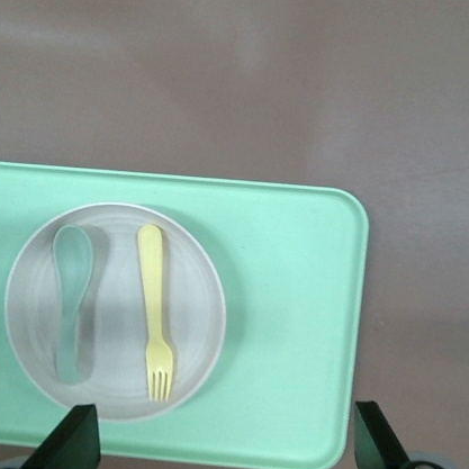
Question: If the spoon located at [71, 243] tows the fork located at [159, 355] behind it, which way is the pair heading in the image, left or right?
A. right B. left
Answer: B.

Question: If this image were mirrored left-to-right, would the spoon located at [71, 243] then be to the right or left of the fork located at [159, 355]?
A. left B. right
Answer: B.

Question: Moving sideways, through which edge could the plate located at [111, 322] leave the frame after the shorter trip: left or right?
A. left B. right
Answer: A.

